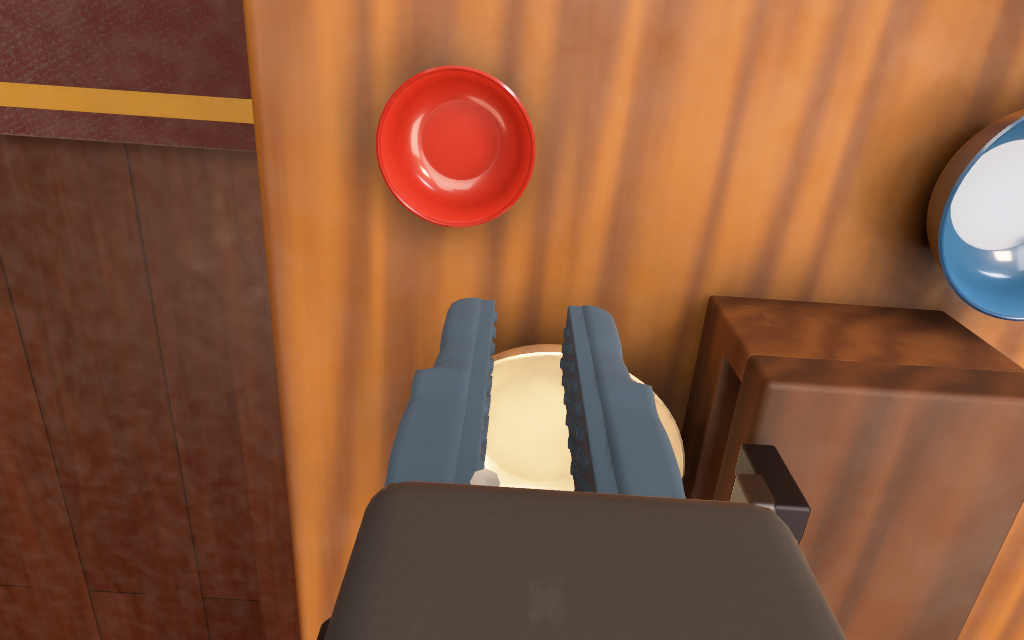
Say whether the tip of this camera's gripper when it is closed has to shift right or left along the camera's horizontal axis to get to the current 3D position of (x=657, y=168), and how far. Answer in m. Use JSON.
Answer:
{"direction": "right", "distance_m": 0.086}

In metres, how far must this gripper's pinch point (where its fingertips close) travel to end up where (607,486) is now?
0.071

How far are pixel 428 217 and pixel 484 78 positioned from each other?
0.276ft

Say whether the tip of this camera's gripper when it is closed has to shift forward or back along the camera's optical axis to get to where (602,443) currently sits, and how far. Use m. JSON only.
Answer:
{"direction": "back", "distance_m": 0.056}

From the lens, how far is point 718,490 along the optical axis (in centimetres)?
40.7

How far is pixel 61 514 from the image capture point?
5.108 feet

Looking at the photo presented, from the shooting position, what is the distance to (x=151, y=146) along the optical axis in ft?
3.945

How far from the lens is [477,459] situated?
0.106 meters

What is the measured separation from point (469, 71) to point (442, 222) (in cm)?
8.6

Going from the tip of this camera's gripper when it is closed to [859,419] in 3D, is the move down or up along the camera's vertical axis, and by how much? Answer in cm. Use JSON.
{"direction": "down", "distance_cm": 4.9}

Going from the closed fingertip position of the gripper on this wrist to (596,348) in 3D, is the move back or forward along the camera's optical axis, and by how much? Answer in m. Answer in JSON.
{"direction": "back", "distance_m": 0.025}

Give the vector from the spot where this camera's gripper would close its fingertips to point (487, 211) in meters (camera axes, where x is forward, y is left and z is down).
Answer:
(0.231, 0.019, -0.068)

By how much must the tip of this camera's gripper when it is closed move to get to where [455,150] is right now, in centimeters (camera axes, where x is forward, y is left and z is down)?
(24.1, 3.9, -10.6)

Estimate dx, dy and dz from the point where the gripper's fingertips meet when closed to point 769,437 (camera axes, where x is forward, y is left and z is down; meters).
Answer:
(0.189, -0.133, 0.059)

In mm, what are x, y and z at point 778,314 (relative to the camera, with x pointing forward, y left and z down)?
(428, -169, -4)

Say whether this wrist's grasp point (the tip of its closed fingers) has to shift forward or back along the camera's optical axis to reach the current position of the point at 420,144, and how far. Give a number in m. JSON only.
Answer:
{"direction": "forward", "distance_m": 0.240}

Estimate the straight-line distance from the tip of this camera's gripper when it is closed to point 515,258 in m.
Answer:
0.280

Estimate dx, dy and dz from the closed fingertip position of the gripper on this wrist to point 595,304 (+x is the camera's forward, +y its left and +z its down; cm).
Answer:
(28.9, -5.3, -1.4)

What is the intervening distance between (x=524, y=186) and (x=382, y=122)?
0.284 feet

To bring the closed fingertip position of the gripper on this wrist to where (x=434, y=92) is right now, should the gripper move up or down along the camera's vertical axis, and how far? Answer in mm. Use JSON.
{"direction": "up", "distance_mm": 135}
